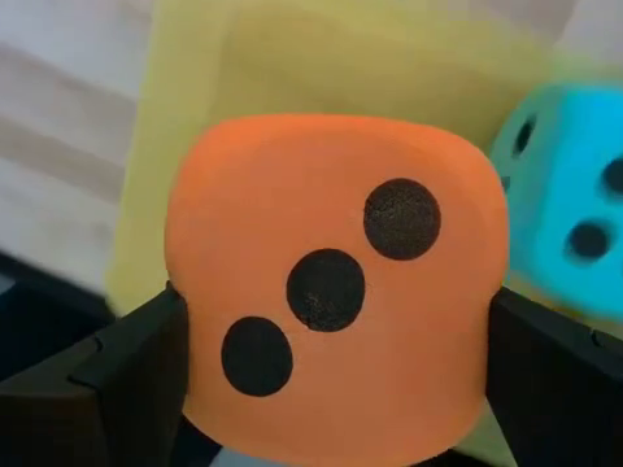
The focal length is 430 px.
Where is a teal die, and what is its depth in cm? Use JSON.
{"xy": [608, 206], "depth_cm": 15.0}
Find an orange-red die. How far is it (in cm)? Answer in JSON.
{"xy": [329, 286], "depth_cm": 9.0}
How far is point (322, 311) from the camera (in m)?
0.090
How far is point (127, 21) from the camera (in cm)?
24.0
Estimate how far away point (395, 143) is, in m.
0.088
